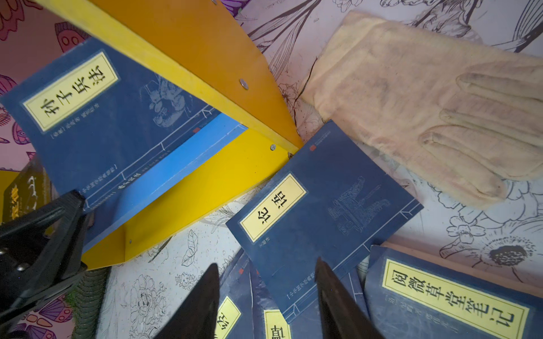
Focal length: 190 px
Question: Express the navy book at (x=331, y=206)'s location in a fingertip-centered frame whose axes match the camera (x forward, y left, z up). Units: mm.
Answer: (129, -76, 5)

Question: Could you estimate the x, y, z coordinates of the beige fabric glove relative to the camera? I'd like them in mm, and the axes are x forward, y left, z up.
Answer: (202, -183, 66)

Question: Estimate the yellow label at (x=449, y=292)'s position minus the fingertip point, component-wise along the camera axes x forward, y left, z up, in mm.
Answer: (72, -162, -54)

